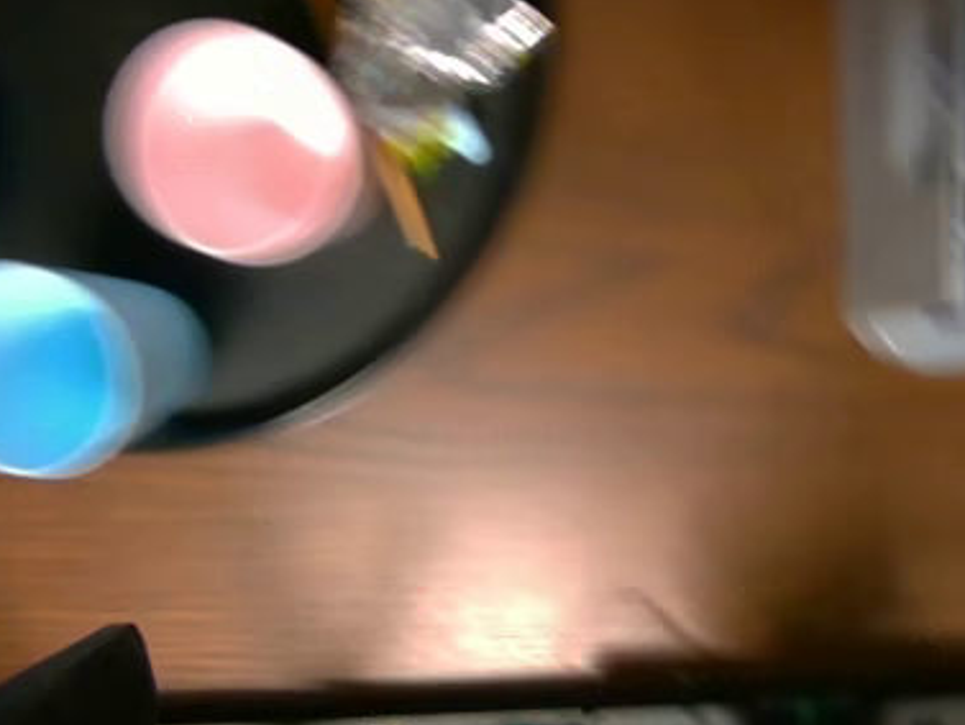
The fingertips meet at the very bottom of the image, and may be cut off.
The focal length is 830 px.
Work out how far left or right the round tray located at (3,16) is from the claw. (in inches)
9.8 in to the left.
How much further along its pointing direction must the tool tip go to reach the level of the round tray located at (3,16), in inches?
About 12.4 in.
